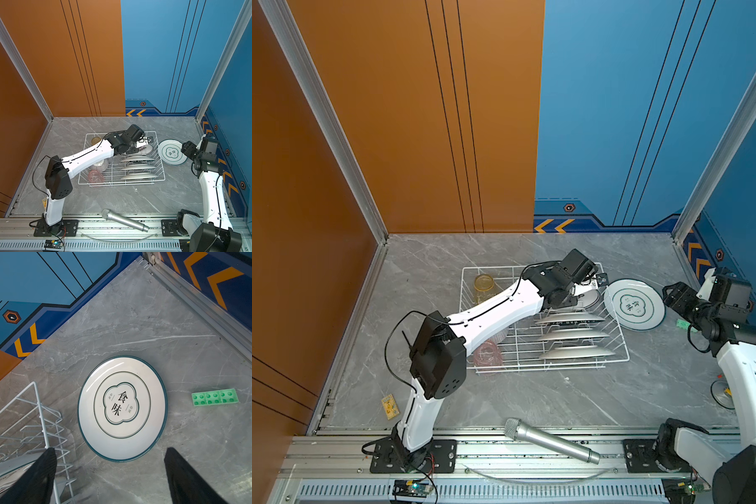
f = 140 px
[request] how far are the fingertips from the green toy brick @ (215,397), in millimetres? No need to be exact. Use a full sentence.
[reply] The Euclidean distance from the gripper fingertips to the green toy brick @ (215,397) is 214 millimeters.
